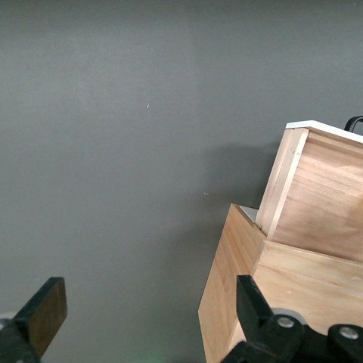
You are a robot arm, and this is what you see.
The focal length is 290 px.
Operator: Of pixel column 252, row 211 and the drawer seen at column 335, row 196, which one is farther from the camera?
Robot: Pixel column 252, row 211.
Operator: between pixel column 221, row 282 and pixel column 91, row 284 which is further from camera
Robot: Pixel column 91, row 284.
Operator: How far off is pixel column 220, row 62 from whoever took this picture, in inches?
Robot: Around 21.6 inches.
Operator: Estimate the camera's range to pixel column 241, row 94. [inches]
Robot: Around 22.1 inches.
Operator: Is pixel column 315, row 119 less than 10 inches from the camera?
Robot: No.
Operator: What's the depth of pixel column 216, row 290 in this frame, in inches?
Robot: Around 21.5 inches.
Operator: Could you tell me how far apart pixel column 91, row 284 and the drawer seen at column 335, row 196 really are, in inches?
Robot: Around 20.0 inches.
